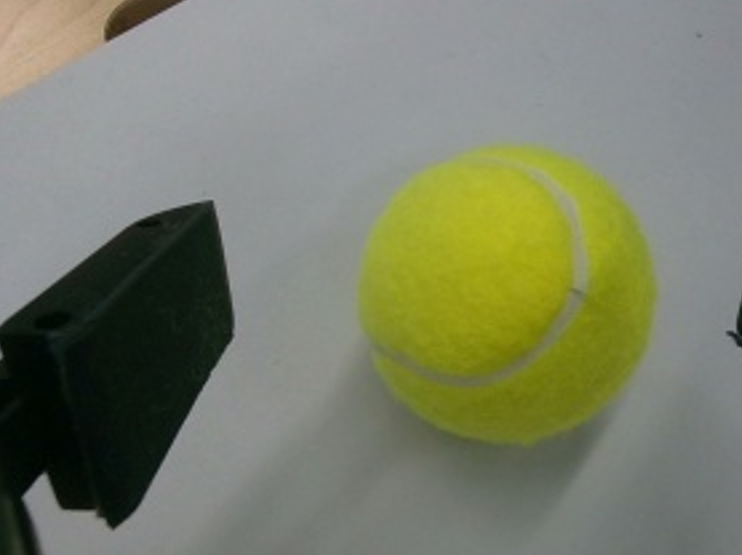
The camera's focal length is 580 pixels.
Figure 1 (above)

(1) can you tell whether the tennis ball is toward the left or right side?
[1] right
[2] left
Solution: 1
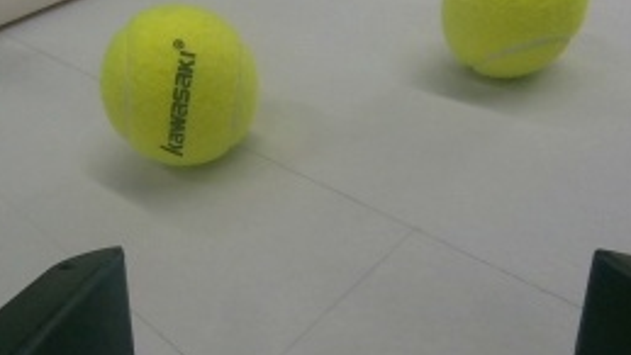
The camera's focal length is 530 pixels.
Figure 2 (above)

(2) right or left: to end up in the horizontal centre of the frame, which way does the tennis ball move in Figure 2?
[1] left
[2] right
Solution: 2
